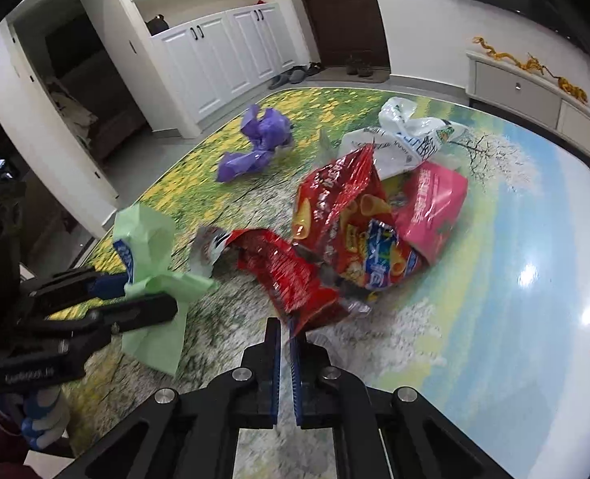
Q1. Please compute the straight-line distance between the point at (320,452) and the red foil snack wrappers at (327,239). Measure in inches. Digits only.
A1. 4.1

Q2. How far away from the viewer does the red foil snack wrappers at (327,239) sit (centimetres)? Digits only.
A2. 10.5

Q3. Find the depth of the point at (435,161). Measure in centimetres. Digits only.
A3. 19.2

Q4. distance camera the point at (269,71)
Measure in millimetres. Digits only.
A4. 2020

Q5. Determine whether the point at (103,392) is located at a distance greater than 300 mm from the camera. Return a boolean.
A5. False

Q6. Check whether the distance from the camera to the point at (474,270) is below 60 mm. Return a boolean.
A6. False

